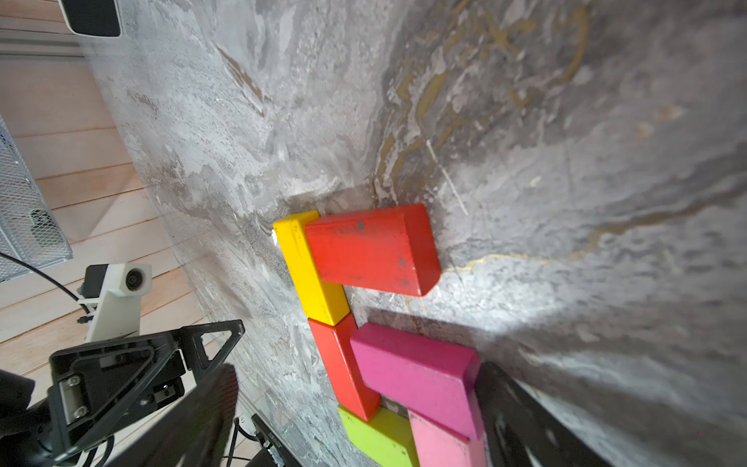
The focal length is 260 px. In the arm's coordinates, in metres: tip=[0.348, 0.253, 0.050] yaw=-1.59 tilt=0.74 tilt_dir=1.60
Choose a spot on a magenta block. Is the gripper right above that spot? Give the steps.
Magenta block: at (412, 376)
Spot straight below the gripper: (416, 318)
Offset right in the picture ≈ 0.009 m
Offset up in the picture ≈ -0.014 m
Picture right, in the arm's axes = (cos(yaw), sin(yaw)) = (cos(-1.59), sin(-1.59)) = (-0.019, -1.000)
Picture up, in the arm's axes = (-sin(yaw), cos(yaw)) = (1.000, -0.019)
Move = offset right × picture right + offset up × picture up = 0.009 × (-0.019, -1.000) + (-0.014) × (1.000, -0.019) = (-0.014, -0.009) m
Target = tip + move = (0.348, 0.253) + (-0.014, -0.009) = (0.334, 0.244) m
Distance to move = √((-0.014)² + (-0.009)²) = 0.017 m
Lined up (within 0.02 m)? 0.017 < 0.02, so yes
